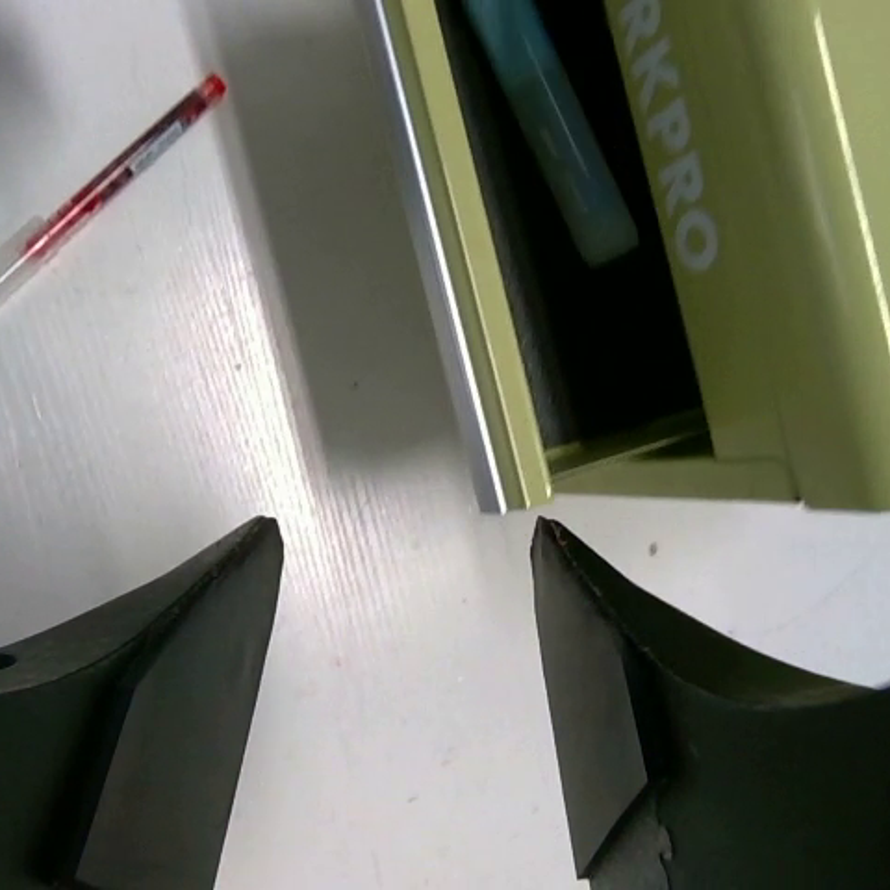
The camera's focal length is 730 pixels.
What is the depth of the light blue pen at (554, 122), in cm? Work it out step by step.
True span ≈ 2.2 cm
Endpoints: (526, 135), (581, 110)
Span in pixels = √((581 − 526)² + (135 − 110)²) = 60 px
Distance from the camera = focal length × true span ÷ span in pixels = 730 × 2.2 ÷ 60 = 26.8 cm
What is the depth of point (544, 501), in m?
0.219
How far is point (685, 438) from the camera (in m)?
0.250
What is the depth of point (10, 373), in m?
0.293
